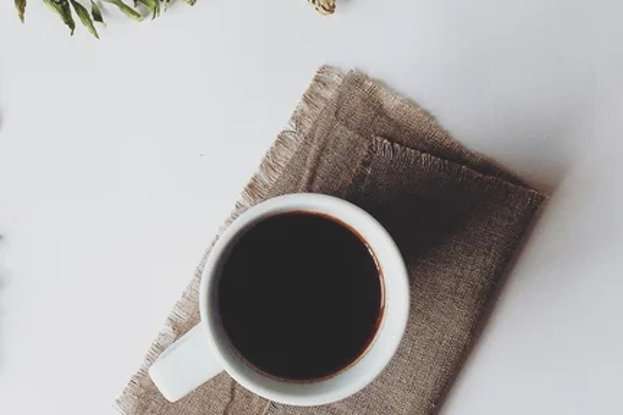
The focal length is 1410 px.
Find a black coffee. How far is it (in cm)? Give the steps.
Pixel: (299, 296)
Edge pixels: (276, 215), (323, 378)
Size in the image = √((323 − 276)² + (378 − 215)²) = 170 px
Physical size ≈ 7.0 cm
Distance = focal length × physical size / size in the image = 1410 × 7.0 / 170 = 58.1 cm
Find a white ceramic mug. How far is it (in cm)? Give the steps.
Pixel: (221, 350)
Edge pixels: (157, 385), (403, 258)
Size in the image = √((403 − 157)² + (385 − 258)²) = 277 px
Physical size ≈ 11.0 cm
Distance = focal length × physical size / size in the image = 1410 × 11.0 / 277 = 56.0 cm
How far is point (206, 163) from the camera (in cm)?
62.2
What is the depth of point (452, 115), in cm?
61.2
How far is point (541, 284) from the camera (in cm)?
61.3
